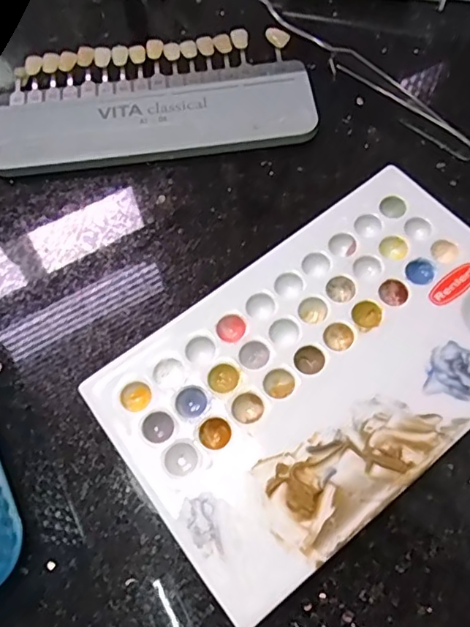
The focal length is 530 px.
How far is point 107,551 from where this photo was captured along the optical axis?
0.17 m

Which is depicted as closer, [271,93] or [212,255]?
[212,255]

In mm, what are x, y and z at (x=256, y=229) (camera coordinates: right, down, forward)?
(9, -35, 222)

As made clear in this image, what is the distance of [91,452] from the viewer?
184 millimetres

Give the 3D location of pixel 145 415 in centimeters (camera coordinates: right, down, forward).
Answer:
(-3.0, 3.5, 17.8)

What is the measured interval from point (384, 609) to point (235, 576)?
47mm

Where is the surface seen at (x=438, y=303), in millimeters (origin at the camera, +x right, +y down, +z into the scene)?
(74, -4, 193)

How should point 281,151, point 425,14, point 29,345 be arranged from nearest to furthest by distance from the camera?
point 29,345 → point 281,151 → point 425,14

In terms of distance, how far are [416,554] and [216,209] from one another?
0.15 meters

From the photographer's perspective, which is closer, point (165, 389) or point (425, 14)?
point (165, 389)

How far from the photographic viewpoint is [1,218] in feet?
0.75

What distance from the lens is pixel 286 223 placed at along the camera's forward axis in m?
0.22

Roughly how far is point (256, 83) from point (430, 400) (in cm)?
16.5

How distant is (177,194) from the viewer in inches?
9.12

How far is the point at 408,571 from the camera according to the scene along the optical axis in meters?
0.17

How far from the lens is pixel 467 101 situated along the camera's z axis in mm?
251

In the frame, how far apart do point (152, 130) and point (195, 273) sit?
75 mm

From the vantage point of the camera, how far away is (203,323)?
0.19 metres

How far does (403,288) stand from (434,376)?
0.04 metres

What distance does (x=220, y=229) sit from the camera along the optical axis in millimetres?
223

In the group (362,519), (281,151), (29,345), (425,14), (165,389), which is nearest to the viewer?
(362,519)

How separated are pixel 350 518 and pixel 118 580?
0.07 metres
